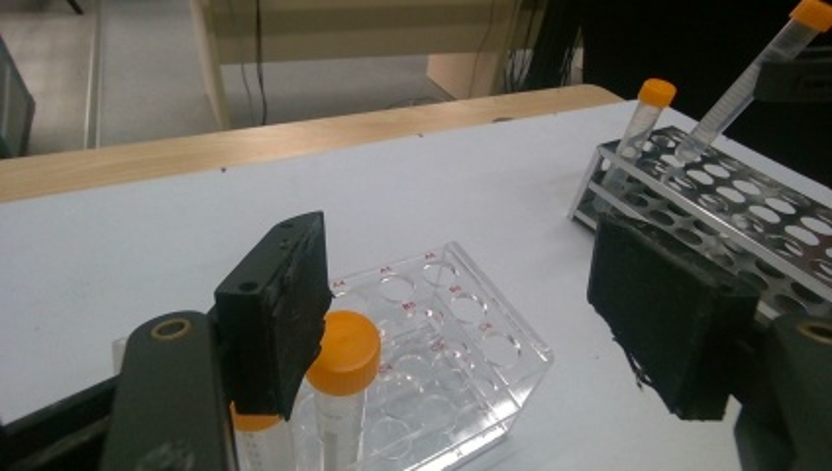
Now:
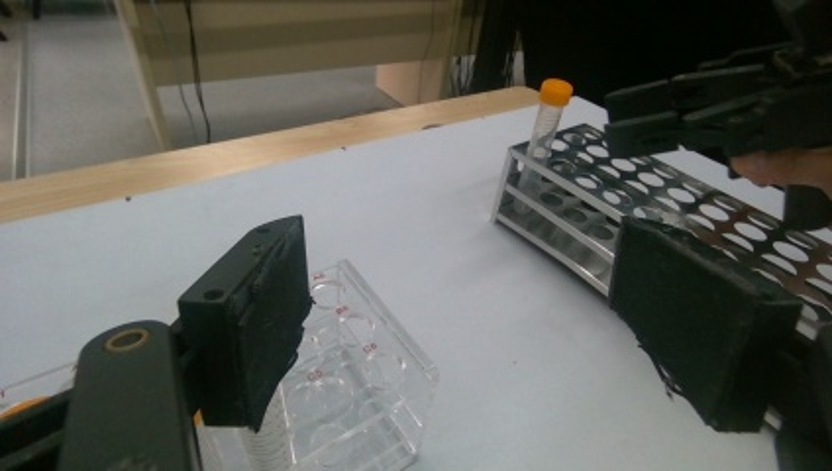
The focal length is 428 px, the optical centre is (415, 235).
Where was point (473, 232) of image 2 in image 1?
[551, 227]
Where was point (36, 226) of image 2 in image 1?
[146, 189]
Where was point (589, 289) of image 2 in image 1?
hidden
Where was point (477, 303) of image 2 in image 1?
[558, 296]
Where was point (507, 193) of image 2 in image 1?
[589, 190]
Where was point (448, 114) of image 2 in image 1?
[518, 108]
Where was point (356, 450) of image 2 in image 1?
[454, 423]
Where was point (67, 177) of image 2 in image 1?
[165, 146]
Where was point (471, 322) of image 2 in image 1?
[553, 315]
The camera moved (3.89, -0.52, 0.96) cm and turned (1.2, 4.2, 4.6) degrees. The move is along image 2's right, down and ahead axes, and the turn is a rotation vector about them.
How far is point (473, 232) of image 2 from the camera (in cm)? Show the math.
Same point in image 1: (551, 227)
Lens distortion: small
With the camera's turn undone = (551, 227) rotated by (-1.2, -4.2, -4.6) degrees = (516, 227)
Shift in x = 516 - 473 = 43 px
Pixels from centre = 516 - 415 = 101 px
Depth = (focal length * move right - pixels from centre * move ahead) / shift = (428 * 3.89 - 101 * 0.96) / 43 = (1664.92 - 96.96) / 43 = 1567.96 / 43 = 36.5 cm
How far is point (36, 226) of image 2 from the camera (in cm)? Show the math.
Same point in image 1: (146, 189)
Lens distortion: small
With the camera's turn undone = (146, 189) rotated by (-1.2, -4.2, -4.6) degrees = (98, 220)
Shift in x = 98 - 36 = 62 px
Pixels from centre = 98 - 415 = -317 px
Depth = (focal length * move right - pixels from centre * move ahead) / shift = (428 * 3.89 - (-317) * 0.96) / 62 = (1664.92 - (-304.32)) / 62 = 1969.24 / 62 = 31.8 cm
